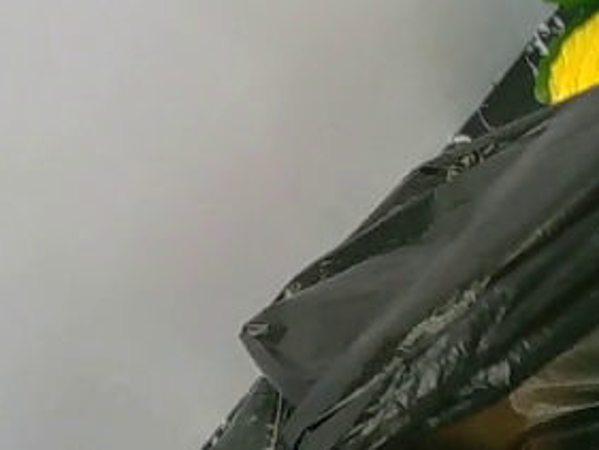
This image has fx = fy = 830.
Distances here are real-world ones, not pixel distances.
[INFO] distance the spot at column 303, row 175 to the spot at column 56, row 242: 234 mm.
[INFO] estimated 3D distance, the spot at column 205, row 122 to the spot at column 267, row 235: 136 mm.
[INFO] the spot at column 316, row 26 distance from viewpoint: 716 mm.
[INFO] farther of the spot at column 56, row 242 and the spot at column 303, row 175: The spot at column 303, row 175.
[INFO] distance camera to the spot at column 267, row 235: 778 mm.
[INFO] the spot at column 305, row 184 z distance from camera: 779 mm.
[INFO] the spot at column 305, row 184 distance from the spot at column 207, row 235: 106 mm.
[INFO] the spot at column 205, row 122 z-depth: 693 mm.
